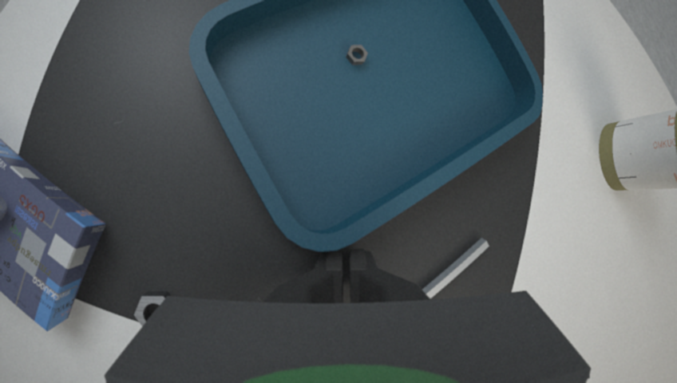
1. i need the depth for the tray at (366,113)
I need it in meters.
The camera is 0.174 m from the tray at (366,113).
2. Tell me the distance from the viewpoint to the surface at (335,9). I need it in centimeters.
17.2 cm or so.
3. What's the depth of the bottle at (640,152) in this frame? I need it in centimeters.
Close to 18.6 cm.
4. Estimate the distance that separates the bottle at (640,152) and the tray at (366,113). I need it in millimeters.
Around 215 mm.
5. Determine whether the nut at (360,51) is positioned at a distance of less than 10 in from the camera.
Yes
